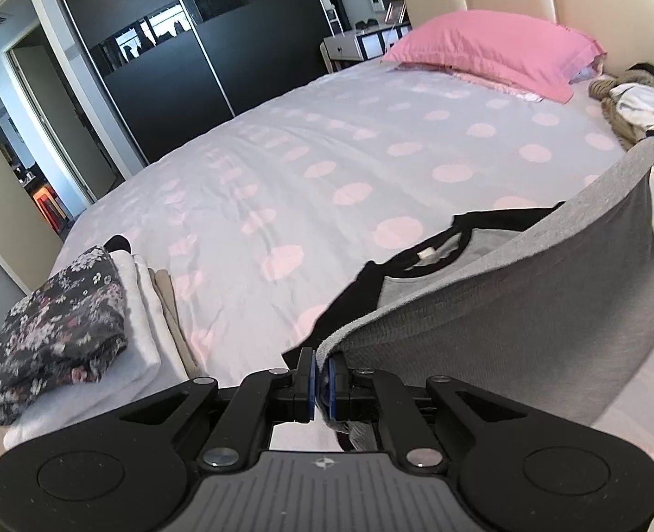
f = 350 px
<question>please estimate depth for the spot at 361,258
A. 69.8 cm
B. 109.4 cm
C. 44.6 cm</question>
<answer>C</answer>
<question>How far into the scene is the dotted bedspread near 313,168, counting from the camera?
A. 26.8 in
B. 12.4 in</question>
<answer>A</answer>
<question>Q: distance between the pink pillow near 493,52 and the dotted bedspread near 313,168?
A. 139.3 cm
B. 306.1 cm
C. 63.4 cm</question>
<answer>C</answer>
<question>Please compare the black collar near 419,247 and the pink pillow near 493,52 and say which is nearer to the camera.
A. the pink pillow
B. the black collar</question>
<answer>B</answer>
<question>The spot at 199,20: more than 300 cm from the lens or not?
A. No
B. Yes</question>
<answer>A</answer>
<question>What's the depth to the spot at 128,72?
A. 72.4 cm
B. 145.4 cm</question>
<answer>B</answer>
